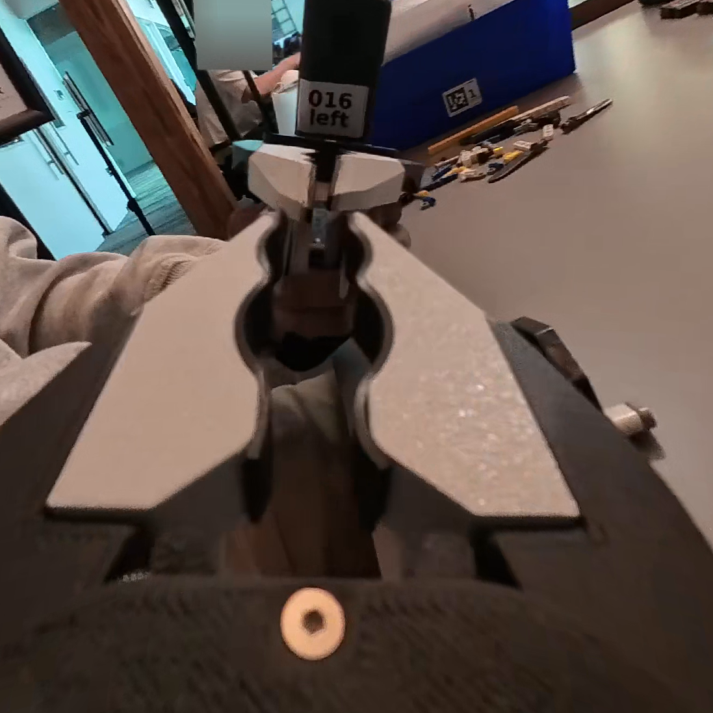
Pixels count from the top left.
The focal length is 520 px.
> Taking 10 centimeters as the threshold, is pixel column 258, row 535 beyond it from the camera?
Yes
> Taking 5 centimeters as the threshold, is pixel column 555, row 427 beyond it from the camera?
Yes
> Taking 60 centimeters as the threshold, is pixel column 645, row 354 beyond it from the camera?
No
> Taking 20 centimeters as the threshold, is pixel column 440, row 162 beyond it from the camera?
Yes
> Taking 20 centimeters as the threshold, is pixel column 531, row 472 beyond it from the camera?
No
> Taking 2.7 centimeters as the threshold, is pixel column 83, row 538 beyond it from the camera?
Yes
